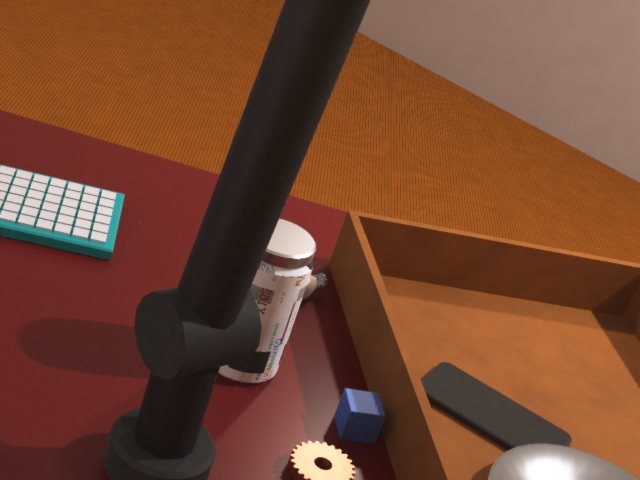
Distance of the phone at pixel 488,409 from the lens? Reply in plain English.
From the look of it, the phone at pixel 488,409 is 1.17 meters from the camera.
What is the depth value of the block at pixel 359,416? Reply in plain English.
Looking through the camera, the block at pixel 359,416 is about 1.06 meters away.
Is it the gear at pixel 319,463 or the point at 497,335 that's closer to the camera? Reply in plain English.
In the comparison between the gear at pixel 319,463 and the point at 497,335, the closer to the camera is the gear at pixel 319,463.
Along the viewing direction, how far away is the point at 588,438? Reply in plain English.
From the look of it, the point at 588,438 is 1.19 meters from the camera.
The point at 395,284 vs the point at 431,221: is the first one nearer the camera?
yes
